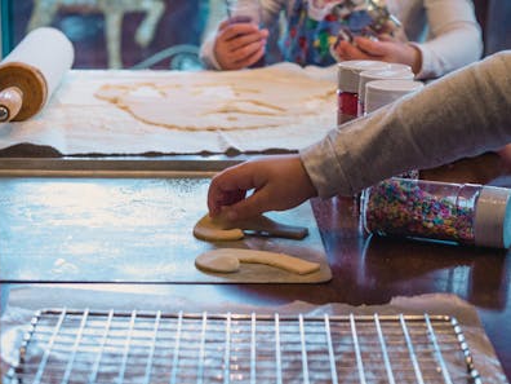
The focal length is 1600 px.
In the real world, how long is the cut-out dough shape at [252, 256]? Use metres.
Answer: 0.10
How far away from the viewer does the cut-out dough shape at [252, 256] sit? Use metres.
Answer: 1.34
